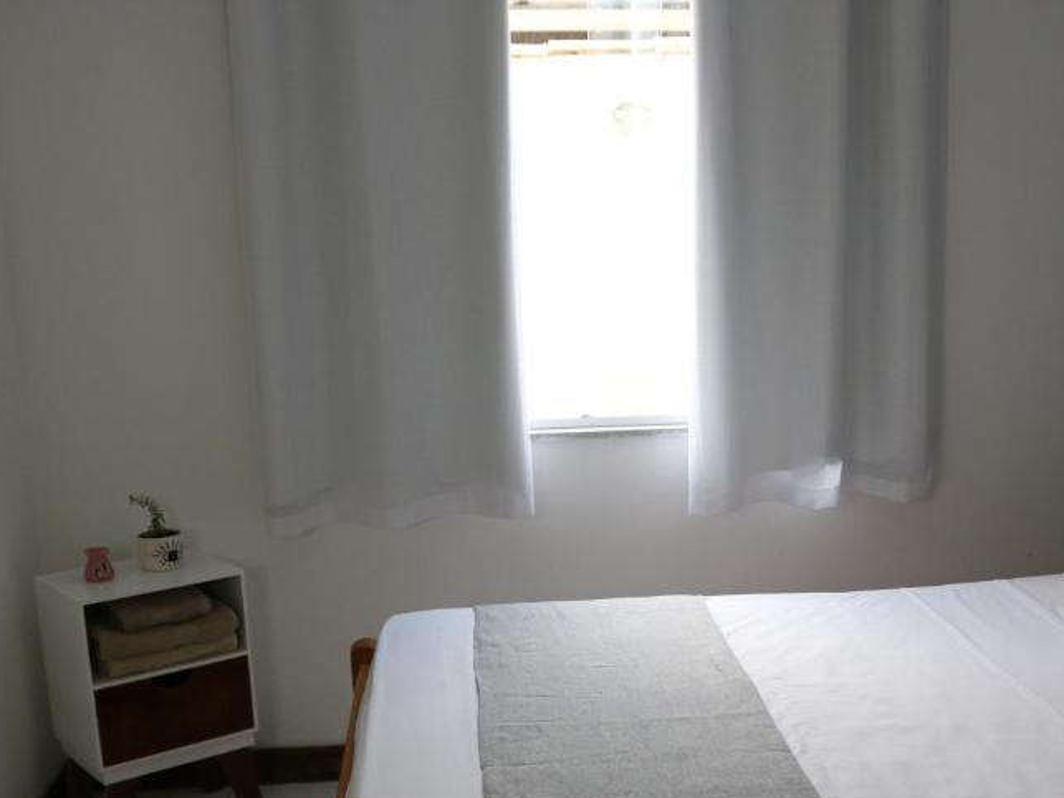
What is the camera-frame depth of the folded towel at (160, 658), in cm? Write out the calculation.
Opposite edges: (97, 670), (240, 646)
Physical size across the view ≈ 33.0 cm
Size in pixels = √((240 − 97)² + (670 − 646)²) = 145 px
Focal length ≈ 1430 px
Depth = focal length × physical size ÷ size in pixels = 1430 × 33.0 ÷ 145 = 325.4 cm
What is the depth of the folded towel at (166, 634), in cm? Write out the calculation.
Opposite edges: (92, 642), (240, 620)
Physical size across the view ≈ 34.2 cm
Size in pixels = √((240 − 92)² + (642 − 620)²) = 150 px
Depth = focal length × physical size ÷ size in pixels = 1430 × 34.2 ÷ 150 = 326.0 cm
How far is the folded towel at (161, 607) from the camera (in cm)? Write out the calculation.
Opposite edges: (94, 622), (214, 599)
Physical size across the view ≈ 27.9 cm
Size in pixels = √((214 − 94)² + (622 − 599)²) = 122 px
Depth = focal length × physical size ÷ size in pixels = 1430 × 27.9 ÷ 122 = 327.0 cm
